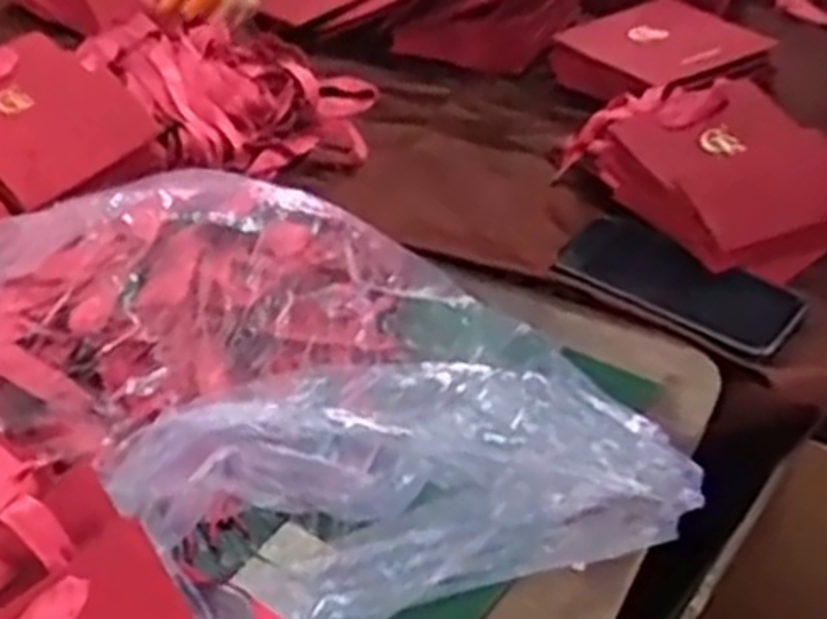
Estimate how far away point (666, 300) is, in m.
0.789
